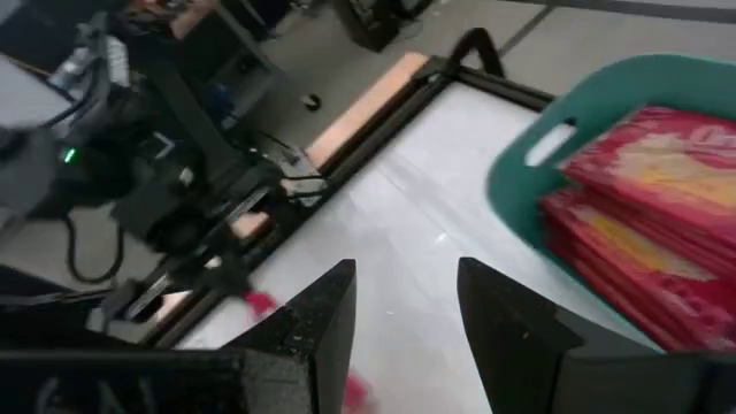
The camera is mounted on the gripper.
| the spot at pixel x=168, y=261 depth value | 34.7 cm |
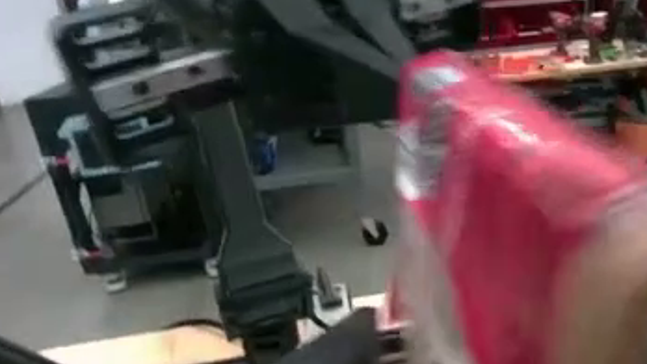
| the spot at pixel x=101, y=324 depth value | 244.6 cm |
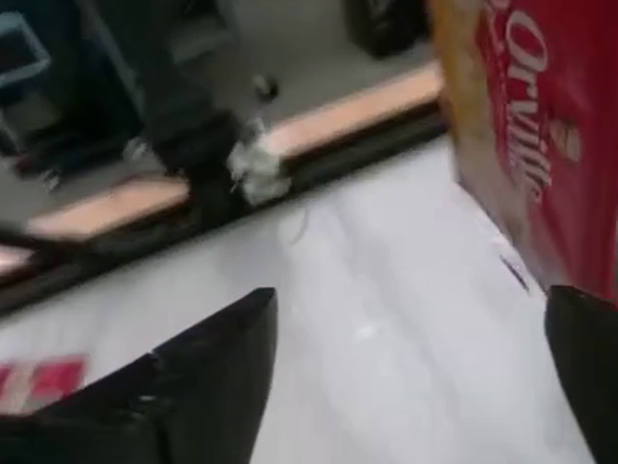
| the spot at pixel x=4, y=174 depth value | 281.5 cm |
